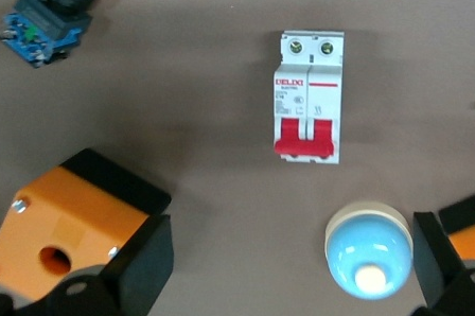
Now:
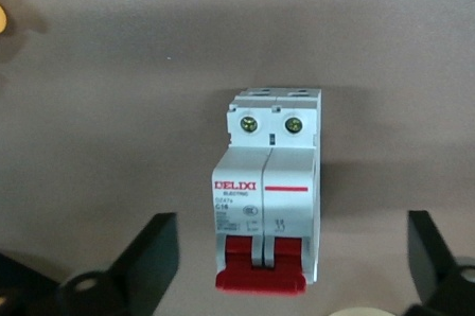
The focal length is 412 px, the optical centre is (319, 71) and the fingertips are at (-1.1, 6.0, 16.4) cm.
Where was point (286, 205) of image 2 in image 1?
[323, 96]
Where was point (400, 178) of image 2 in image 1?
[400, 100]
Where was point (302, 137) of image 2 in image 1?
[332, 57]
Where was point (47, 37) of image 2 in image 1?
out of view
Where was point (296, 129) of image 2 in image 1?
[328, 52]
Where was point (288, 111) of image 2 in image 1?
[323, 39]
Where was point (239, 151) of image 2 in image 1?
[288, 65]
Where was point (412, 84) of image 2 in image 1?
[411, 29]
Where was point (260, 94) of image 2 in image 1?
[301, 32]
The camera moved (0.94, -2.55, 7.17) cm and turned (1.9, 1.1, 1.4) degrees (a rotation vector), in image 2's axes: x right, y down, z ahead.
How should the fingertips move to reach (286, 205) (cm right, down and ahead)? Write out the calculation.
In image 1: (323, 96)
Lens distortion: small
Without the rotation = (323, 96) rotated by (-1.9, -1.1, -1.4) degrees = (316, 110)
Parallax in y = 110 - 205 = -95 px
Pixels from centre = 110 - 71 = 39 px
Depth = (focal length × move down - pixels from centre × move ahead) / parallax = (412 × (-2.55) - 39 × 7.17) / (-95) = (-1050.6 - 279.63) / (-95) = -1330.23 / (-95) = 14.0 cm
Right of the camera = (x - centre x) × depth / focal length = (286 - 319) × 14.0 / 412 = -1.1 cm
Down from the camera = (y - centre y) × depth / focal length = (205 - 71) × 14.0 / 412 = 4.6 cm
From the fingertips = (right, down, depth) - fingertips = (-1.1, 4.6, 14.0) - (-1.1, 6.0, 16.4) = (0.0, -1.4, -2.4) cm
Between the fingers? maybe
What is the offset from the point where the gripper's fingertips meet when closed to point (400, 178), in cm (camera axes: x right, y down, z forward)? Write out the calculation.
In image 1: (400, 100)
Lens distortion: small
Without the rotation = (400, 100) rotated by (-1.9, -1.1, -1.4) degrees = (393, 112)
Parallax in y = 112 - 178 = -66 px
Pixels from centre = 112 - 71 = 41 px
Depth = (focal length × move down - pixels from centre × move ahead) / parallax = (412 × (-2.55) - 41 × 7.17) / (-66) = (-1050.6 - 293.97) / (-66) = -1344.57 / (-66) = 20.4 cm
Right of the camera = (x - centre x) × depth / focal length = (400 - 319) × 20.4 / 412 = 4.0 cm
Down from the camera = (y - centre y) × depth / focal length = (178 - 71) × 20.4 / 412 = 5.3 cm
From the fingertips = (right, down, depth) - fingertips = (4.0, 5.3, 20.4) - (-1.1, 6.0, 16.4) = (5.1, -0.7, 4.0) cm
Between the fingers? no
